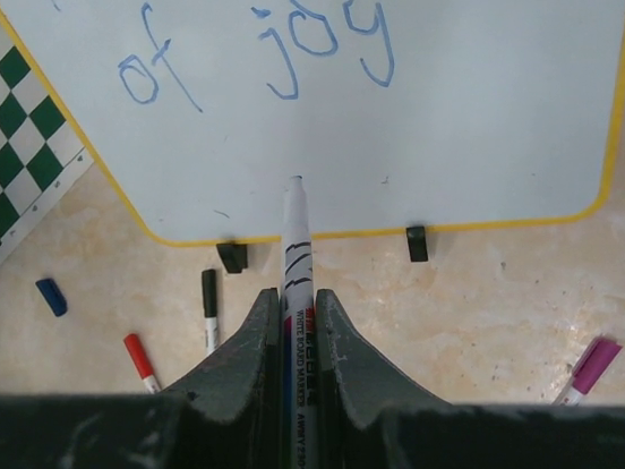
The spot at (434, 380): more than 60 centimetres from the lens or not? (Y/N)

N.

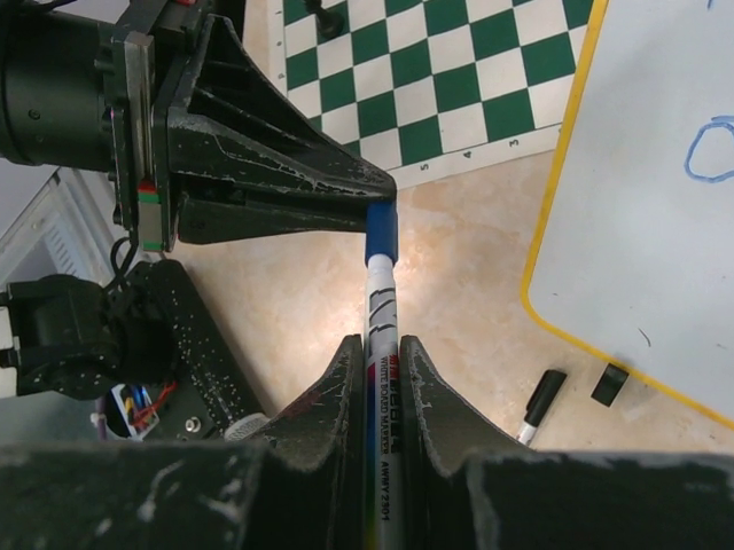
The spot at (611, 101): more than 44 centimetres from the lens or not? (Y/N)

N.

